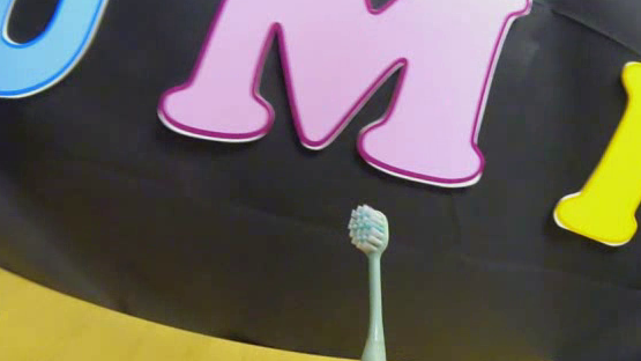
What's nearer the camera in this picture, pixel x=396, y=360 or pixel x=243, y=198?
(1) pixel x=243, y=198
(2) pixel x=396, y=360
(1) pixel x=243, y=198
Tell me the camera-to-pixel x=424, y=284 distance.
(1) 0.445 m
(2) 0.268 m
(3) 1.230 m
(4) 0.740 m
(1) 0.445 m
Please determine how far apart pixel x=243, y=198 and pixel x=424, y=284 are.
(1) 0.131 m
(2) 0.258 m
(2) 0.258 m
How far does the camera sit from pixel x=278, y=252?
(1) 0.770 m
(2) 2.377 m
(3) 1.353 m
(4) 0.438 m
(4) 0.438 m
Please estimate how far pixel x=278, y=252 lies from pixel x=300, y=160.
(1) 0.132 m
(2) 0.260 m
(1) 0.132 m
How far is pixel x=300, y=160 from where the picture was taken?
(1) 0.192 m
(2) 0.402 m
(2) 0.402 m
